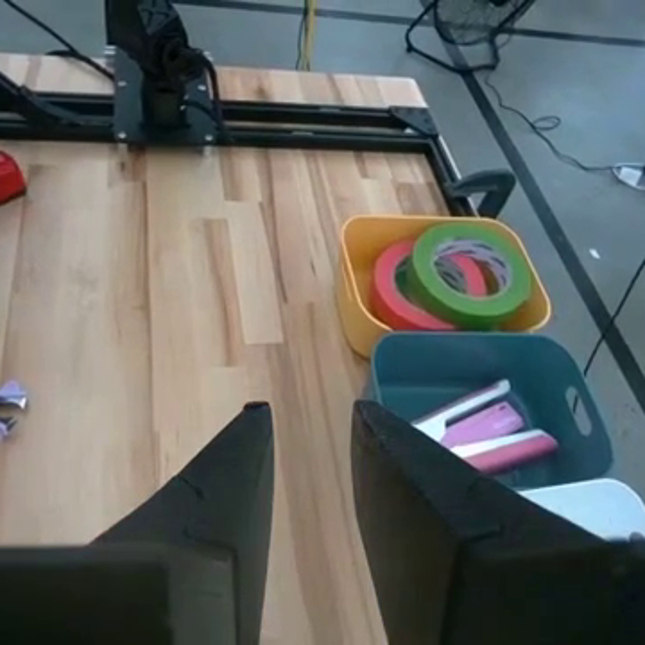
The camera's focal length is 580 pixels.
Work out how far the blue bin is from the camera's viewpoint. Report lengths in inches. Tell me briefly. The depth of the blue bin is 22.3 inches.
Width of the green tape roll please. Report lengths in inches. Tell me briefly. The green tape roll is approximately 4.6 inches in width.
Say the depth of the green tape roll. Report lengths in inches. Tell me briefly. The distance from the camera to the green tape roll is 24.1 inches.
